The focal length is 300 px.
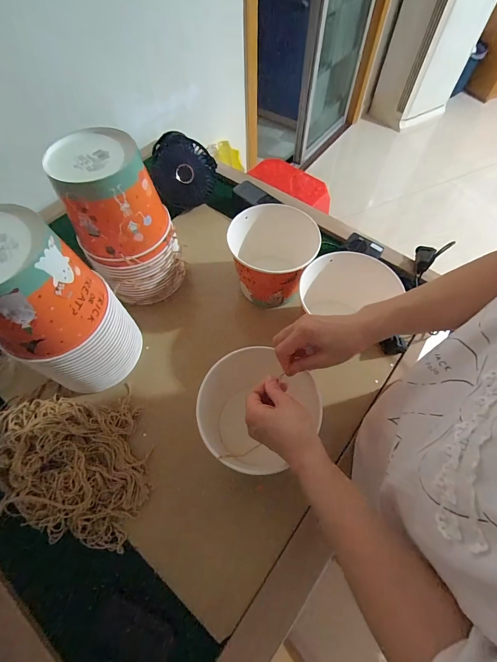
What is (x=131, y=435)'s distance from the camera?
497mm

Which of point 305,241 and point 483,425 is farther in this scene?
point 305,241

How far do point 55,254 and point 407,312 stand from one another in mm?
409

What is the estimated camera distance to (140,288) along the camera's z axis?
1.920 feet

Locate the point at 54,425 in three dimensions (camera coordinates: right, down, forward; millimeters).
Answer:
(-305, 149, 474)

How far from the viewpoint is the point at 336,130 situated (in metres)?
2.175

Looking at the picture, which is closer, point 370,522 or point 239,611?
point 370,522

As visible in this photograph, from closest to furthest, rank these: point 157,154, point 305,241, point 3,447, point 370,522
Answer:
point 370,522 → point 3,447 → point 305,241 → point 157,154

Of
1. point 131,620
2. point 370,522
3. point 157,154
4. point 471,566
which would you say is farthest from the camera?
point 157,154

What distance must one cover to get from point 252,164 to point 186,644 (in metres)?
2.463

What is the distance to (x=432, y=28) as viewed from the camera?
1687 mm

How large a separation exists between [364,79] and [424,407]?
8.730 feet

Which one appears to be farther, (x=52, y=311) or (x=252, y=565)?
(x=252, y=565)

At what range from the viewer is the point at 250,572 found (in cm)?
42.7

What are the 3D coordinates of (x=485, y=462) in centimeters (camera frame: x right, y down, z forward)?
(15.1, 8.4, 19.2)

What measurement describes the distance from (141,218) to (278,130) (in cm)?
216.2

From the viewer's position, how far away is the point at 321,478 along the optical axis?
0.937 ft

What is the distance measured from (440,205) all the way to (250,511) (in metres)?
2.510

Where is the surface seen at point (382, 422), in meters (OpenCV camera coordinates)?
(0.169, 0.114, 0.378)

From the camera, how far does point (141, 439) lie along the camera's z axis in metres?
0.499

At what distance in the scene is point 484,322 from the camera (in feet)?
0.848

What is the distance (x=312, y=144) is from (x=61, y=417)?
7.584ft

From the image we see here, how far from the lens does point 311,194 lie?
1.015 metres
